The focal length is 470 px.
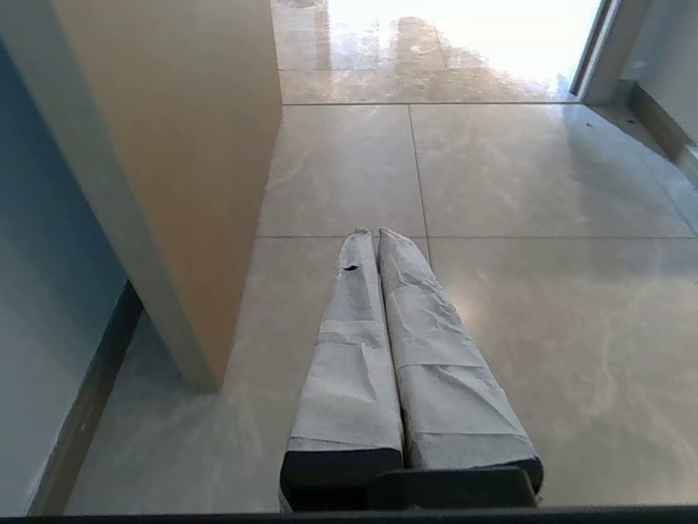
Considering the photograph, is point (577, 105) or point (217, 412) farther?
point (577, 105)

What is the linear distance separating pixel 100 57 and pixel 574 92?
1500 millimetres

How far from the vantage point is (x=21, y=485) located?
2.016ft

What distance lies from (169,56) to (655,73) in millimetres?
1387

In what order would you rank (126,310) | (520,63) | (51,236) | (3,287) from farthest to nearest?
1. (520,63)
2. (126,310)
3. (51,236)
4. (3,287)

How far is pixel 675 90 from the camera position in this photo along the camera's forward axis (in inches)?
51.02

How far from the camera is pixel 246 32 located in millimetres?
1016

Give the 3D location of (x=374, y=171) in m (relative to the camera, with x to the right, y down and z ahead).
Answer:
(0.066, -0.240, 1.277)

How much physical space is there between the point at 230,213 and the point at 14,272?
1.216ft

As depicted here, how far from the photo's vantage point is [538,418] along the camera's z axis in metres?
0.79

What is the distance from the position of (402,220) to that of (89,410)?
0.75 metres

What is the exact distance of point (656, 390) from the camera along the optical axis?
0.83m

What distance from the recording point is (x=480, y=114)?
1477 millimetres

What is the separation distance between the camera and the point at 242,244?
3.203 feet

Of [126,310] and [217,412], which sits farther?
[126,310]

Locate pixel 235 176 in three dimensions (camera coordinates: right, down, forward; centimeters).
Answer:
(-22.1, -16.4, 91.5)

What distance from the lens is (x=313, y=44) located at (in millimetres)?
1868

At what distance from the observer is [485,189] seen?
1217mm

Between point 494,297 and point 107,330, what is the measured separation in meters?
0.74

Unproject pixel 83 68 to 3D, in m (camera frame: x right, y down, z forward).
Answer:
(-0.228, -0.166, 0.399)

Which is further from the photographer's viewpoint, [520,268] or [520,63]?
[520,63]

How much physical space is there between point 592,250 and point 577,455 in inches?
19.32

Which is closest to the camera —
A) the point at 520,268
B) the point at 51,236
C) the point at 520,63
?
the point at 51,236
